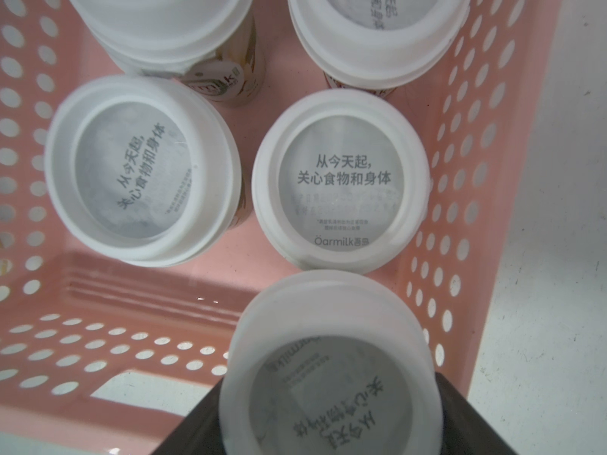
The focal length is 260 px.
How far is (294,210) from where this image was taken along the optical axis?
10.7cm

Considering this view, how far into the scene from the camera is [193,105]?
10.1cm

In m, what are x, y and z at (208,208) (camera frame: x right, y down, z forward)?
(-0.037, -0.007, 0.102)

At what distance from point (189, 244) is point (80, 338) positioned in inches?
4.59

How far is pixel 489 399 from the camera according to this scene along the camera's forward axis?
17.5cm

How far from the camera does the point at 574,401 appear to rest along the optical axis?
0.17 m

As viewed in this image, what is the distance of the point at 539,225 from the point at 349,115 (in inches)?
6.43

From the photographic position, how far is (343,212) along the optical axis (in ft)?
0.35

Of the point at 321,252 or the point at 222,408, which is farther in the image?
the point at 321,252

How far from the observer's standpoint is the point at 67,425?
4.19 inches

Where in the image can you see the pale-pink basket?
(3, 300)

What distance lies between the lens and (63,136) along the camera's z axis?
105 millimetres

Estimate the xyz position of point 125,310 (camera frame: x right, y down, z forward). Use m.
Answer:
(-0.127, 0.056, 0.185)

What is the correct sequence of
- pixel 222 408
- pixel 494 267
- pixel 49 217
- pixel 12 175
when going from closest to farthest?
pixel 222 408, pixel 494 267, pixel 12 175, pixel 49 217

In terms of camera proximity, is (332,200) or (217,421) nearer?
(217,421)

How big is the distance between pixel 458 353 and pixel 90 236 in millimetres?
158

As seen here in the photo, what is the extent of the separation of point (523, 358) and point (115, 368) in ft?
0.86

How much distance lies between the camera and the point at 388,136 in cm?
10.0
